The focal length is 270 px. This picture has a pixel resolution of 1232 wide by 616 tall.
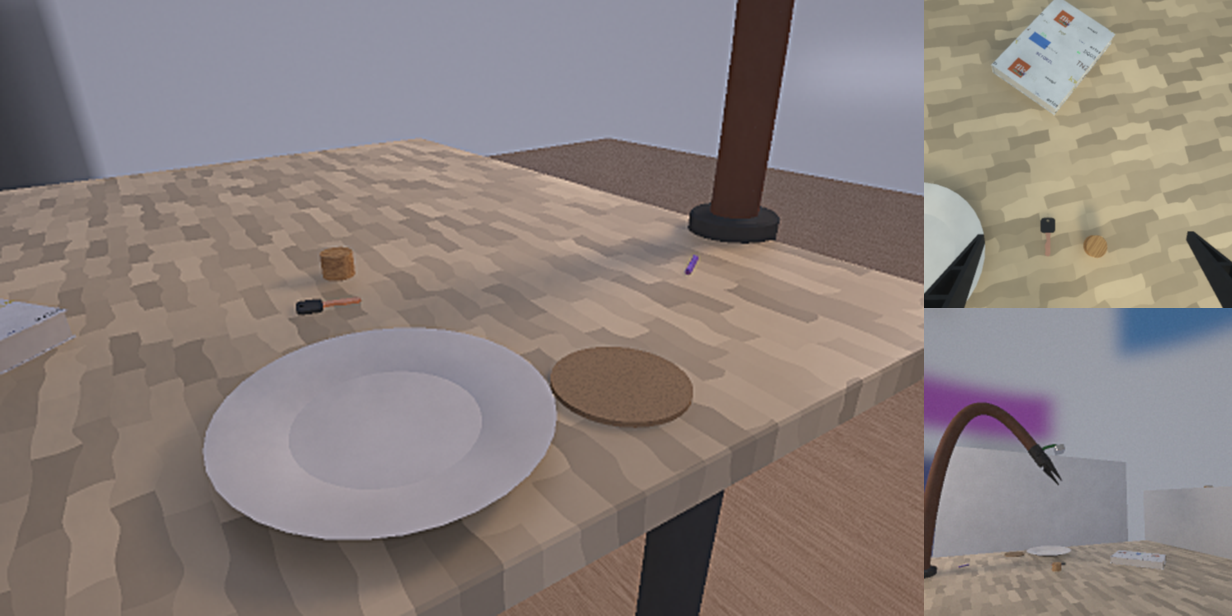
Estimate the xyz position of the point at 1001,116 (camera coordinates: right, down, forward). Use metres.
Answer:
(-0.126, -0.062, 0.448)

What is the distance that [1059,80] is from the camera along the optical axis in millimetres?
458

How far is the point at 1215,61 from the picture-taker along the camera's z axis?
1.819 ft

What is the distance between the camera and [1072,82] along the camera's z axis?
46.1cm

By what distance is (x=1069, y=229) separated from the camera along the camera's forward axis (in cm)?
41.6

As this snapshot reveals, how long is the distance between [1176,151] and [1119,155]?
0.103 metres

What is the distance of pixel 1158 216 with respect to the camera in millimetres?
445

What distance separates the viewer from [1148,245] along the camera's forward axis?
16.90 inches

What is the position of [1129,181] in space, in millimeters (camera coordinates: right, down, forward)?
(83, 46, 453)

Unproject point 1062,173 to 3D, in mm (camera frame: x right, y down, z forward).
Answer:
(-25, 30, 438)

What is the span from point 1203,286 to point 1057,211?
0.812 ft

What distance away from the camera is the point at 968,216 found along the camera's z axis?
1.257ft

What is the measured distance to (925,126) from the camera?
1.385 feet

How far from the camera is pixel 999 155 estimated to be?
16.88 inches

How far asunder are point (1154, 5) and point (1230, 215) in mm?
429
